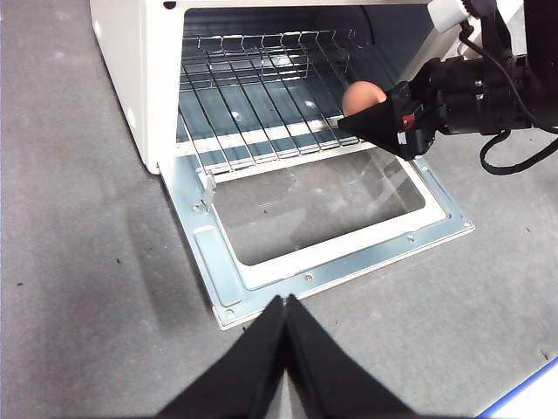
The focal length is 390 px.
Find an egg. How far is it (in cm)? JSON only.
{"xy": [363, 95], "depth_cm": 42.1}
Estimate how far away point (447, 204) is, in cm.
46.3
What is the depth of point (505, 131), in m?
0.35
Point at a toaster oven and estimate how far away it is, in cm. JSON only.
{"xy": [291, 205], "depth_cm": 43.4}
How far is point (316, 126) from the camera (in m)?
0.44
